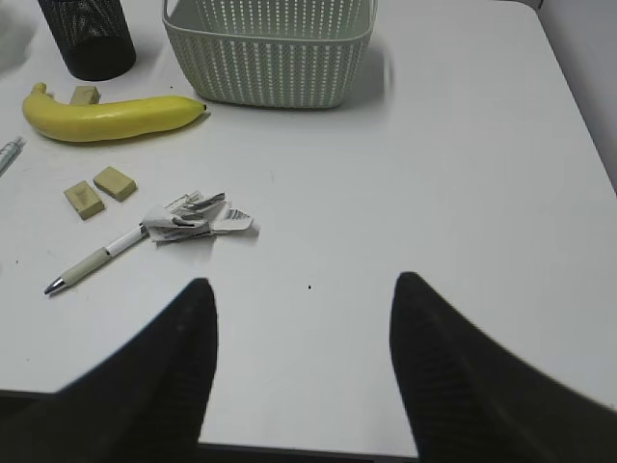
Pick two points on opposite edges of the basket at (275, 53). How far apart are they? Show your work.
Physical span: about 18.5 cm
Edge pixels: (175, 54), (363, 54)
Span in pixels = 363 - 175 = 188 px
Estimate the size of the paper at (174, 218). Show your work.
Physical span: about 7.7 cm
Edge pixels: (142, 223), (232, 209)
Span in pixels = sqrt((232 - 142)^2 + (223 - 209)^2) = 91 px
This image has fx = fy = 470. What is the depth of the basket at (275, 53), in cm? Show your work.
Depth = focal length * physical span / span in pixels = 470 * 18.5 / 188 = 46.2 cm
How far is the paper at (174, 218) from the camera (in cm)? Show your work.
Depth = focal length * physical span / span in pixels = 470 * 7.7 / 91 = 39.8 cm
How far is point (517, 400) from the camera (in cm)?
6.9
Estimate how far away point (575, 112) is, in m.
0.52
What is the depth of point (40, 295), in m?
0.37
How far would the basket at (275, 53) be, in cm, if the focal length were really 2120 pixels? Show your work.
Depth = focal length * physical span / span in pixels = 2120 * 18.5 / 188 = 208.6 cm
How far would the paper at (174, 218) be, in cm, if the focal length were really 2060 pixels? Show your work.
Depth = focal length * physical span / span in pixels = 2060 * 7.7 / 91 = 174.3 cm
